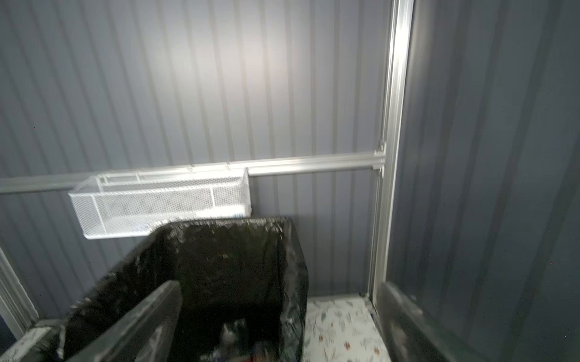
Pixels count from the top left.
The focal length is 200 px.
The horizontal offset in the image from the tool tip to the bin located at [236, 264] is ten centimetres to the left.
Along the tool axis, the bin located at [236, 264] sits beyond the tool tip by twenty-seven centimetres.
